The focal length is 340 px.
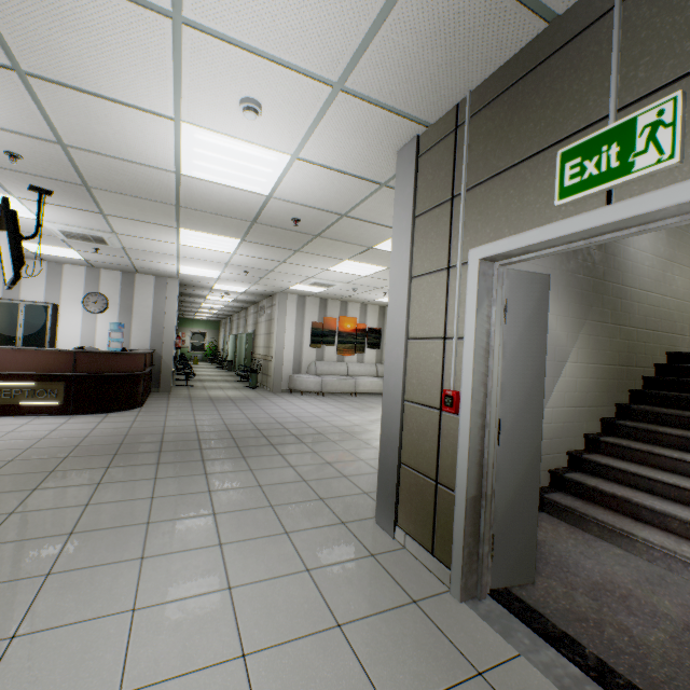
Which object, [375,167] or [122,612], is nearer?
[122,612]

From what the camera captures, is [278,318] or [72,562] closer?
[72,562]

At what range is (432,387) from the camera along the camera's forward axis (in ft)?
8.20

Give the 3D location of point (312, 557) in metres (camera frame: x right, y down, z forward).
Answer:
(-0.23, 1.51, 2.45)

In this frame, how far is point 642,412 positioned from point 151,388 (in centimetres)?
1062

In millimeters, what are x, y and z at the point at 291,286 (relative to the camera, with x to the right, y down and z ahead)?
(-1570, -1728, 10148)

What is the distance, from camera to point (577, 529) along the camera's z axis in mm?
3109

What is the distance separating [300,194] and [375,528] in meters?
3.61

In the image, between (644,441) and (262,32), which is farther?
(644,441)

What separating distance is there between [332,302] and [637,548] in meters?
10.3

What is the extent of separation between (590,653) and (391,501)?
4.58ft

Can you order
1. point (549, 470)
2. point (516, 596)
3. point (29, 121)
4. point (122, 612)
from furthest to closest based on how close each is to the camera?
point (549, 470), point (29, 121), point (516, 596), point (122, 612)

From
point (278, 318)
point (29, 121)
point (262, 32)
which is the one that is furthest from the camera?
point (278, 318)

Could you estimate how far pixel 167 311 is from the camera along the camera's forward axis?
32.5 ft

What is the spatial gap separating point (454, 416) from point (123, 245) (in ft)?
23.6

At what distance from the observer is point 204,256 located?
7.21 m

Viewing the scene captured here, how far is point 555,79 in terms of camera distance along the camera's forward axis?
1.80 m

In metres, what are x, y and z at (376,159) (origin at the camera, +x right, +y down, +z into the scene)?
(0.30, -1.74, 3.23)

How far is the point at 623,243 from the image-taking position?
4293 mm

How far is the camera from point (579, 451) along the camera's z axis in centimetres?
386

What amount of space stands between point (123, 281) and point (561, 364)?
10.4 meters

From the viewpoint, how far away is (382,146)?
3021 mm

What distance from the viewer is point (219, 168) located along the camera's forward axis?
3586 millimetres
